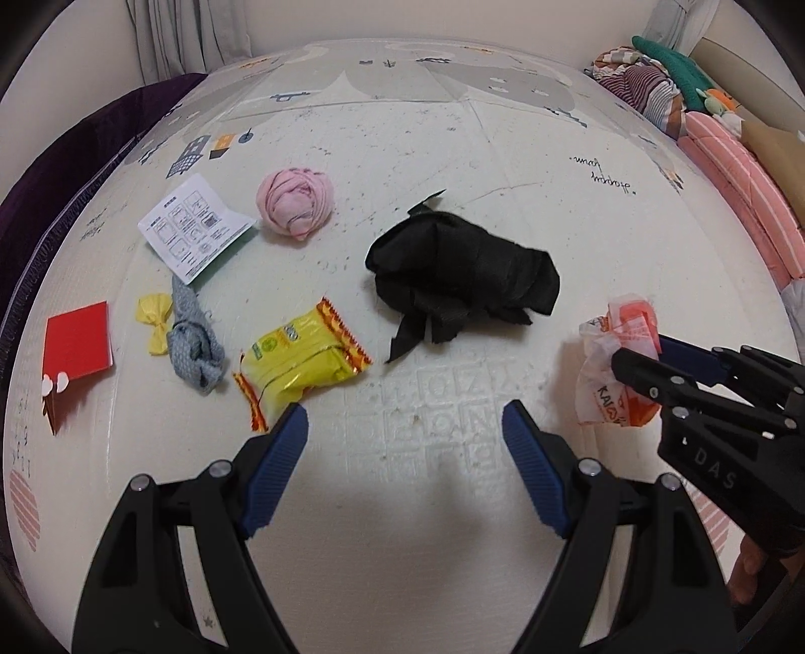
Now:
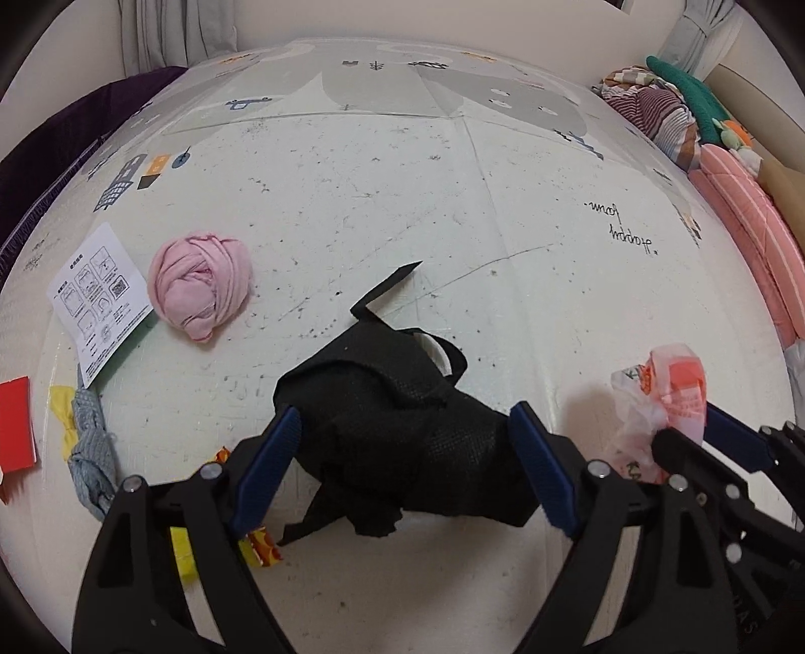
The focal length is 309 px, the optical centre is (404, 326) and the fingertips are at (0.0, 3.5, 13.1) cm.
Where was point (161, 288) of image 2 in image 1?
[271, 200]
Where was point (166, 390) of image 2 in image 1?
[266, 277]
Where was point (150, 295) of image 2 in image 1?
[255, 212]
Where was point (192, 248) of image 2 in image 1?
[296, 174]
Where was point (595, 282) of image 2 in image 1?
[579, 206]
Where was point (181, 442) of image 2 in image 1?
[281, 309]
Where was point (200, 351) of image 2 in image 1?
[295, 249]
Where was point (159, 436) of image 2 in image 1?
[259, 309]
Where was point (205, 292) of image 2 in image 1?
[307, 201]
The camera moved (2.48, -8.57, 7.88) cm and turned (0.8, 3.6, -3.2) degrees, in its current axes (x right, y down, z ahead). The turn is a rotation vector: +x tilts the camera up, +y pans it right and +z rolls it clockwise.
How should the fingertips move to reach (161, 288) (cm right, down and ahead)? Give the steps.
In image 1: (271, 200)
Lens distortion: too large to triangulate
Depth by eye ≈ 13.8 cm
Right of the camera ≈ -14.2 cm
Down from the camera ≈ -2.3 cm
From the fingertips = (right, down, depth) - fingertips = (-14.2, -2.3, 13.8) - (0.0, 3.5, 13.1) = (-14.2, -5.8, 0.7) cm
Between the fingers? no
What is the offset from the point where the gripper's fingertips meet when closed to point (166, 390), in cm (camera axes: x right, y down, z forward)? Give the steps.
In image 1: (266, 277)
Lens distortion: too large to triangulate
Depth by eye ≈ 15.1 cm
Right of the camera ≈ -15.2 cm
Down from the camera ≈ 4.1 cm
From the fingertips = (right, down, depth) - fingertips = (-15.2, 4.1, 15.1) - (0.0, 3.5, 13.1) = (-15.2, 0.6, 2.0) cm
Between the fingers? no
